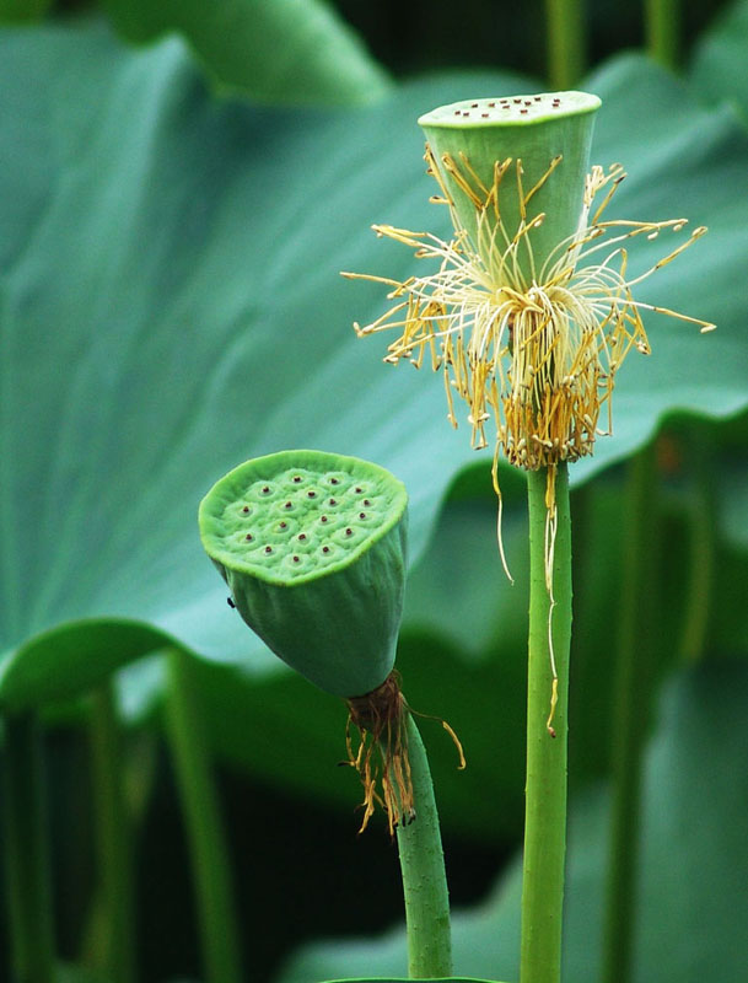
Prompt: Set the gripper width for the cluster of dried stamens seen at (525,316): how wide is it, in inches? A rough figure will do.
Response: Around 5 inches, I'd say.

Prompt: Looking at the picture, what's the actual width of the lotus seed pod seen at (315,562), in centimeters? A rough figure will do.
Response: That'd be about 6 centimeters.

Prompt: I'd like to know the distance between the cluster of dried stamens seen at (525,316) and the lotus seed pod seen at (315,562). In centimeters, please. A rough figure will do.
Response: That's roughly 11 centimeters.

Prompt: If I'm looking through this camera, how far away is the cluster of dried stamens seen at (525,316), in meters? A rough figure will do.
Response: Somewhere near 0.67 meters.

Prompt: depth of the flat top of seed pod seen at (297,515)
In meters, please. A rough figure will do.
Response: 0.65 meters, roughly.

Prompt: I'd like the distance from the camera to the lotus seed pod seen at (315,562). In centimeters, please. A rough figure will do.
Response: Maybe 63 centimeters.

